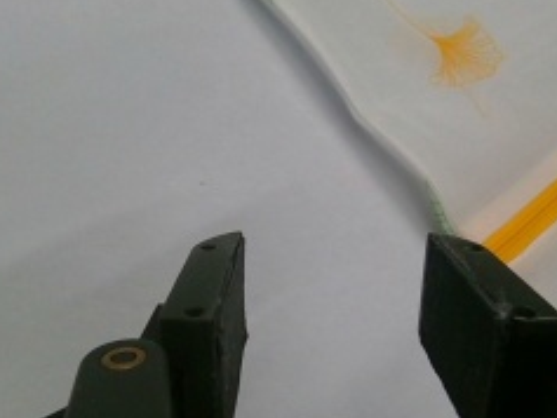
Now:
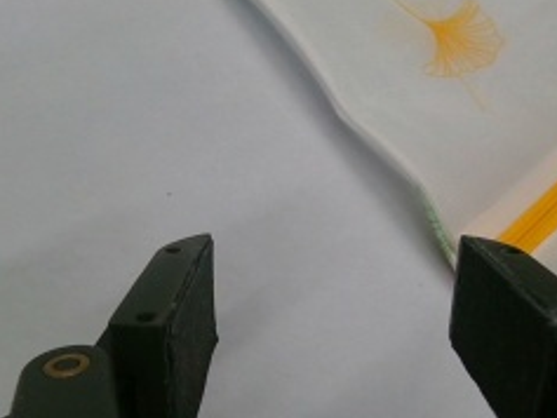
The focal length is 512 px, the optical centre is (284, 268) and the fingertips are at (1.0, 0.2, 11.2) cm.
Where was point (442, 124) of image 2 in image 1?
[447, 128]
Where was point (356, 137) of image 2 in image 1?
[370, 137]
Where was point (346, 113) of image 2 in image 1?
[361, 116]
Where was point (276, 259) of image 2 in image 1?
[297, 245]
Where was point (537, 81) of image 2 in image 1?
[533, 92]
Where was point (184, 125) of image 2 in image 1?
[214, 123]
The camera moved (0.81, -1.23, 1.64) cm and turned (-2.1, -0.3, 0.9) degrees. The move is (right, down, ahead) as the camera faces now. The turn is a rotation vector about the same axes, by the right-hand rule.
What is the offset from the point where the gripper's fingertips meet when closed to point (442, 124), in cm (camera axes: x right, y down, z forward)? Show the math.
In image 1: (447, 128)
Lens distortion: small
Without the rotation = (447, 128) rotated by (2.1, 0.3, -0.9) degrees = (449, 105)
Disparity in y = 105 - 124 = -19 px
Pixels from centre = 105 - 268 = -163 px
Depth = (focal length × move down - pixels from centre × move ahead) / disparity = (512 × (-1.23) - (-163) × 1.64) / (-19) = (-629.76 - (-267.32)) / (-19) = -362.44 / (-19) = 19.1 cm
Right of the camera = (x - centre x) × depth / focal length = (442 - 284) × 19.1 / 512 = 5.9 cm
Down from the camera = (y - centre y) × depth / focal length = (124 - 268) × 19.1 / 512 = -5.4 cm
From the fingertips = (right, down, depth) - fingertips = (5.9, -5.4, 19.1) - (1.0, 0.2, 11.2) = (4.9, -5.6, 7.9) cm
Between the fingers? no
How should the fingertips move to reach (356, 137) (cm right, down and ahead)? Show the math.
In image 1: (370, 137)
Lens distortion: small
Without the rotation = (370, 137) rotated by (2.1, 0.3, -0.9) degrees = (371, 115)
Disparity in y = 115 - 137 = -22 px
Pixels from centre = 115 - 268 = -153 px
Depth = (focal length × move down - pixels from centre × move ahead) / disparity = (512 × (-1.23) - (-153) × 1.64) / (-22) = (-629.76 - (-250.92)) / (-22) = -378.84 / (-22) = 17.2 cm
Right of the camera = (x - centre x) × depth / focal length = (356 - 284) × 17.2 / 512 = 2.4 cm
Down from the camera = (y - centre y) × depth / focal length = (137 - 268) × 17.2 / 512 = -4.4 cm
From the fingertips = (right, down, depth) - fingertips = (2.4, -4.4, 17.2) - (1.0, 0.2, 11.2) = (1.4, -4.6, 6.0) cm
Between the fingers? no
